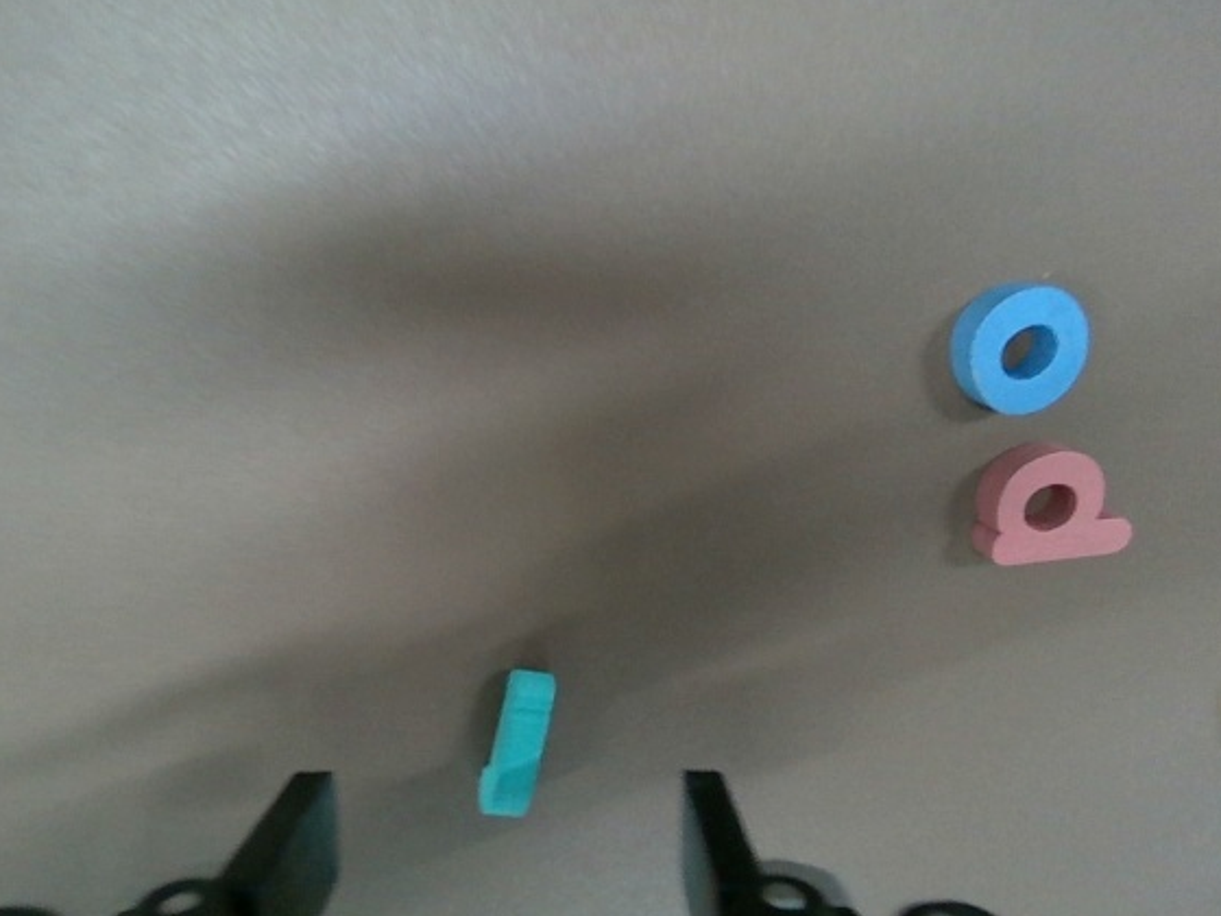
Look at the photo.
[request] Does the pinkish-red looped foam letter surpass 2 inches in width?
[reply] no
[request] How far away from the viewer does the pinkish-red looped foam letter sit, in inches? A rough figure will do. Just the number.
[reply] 7
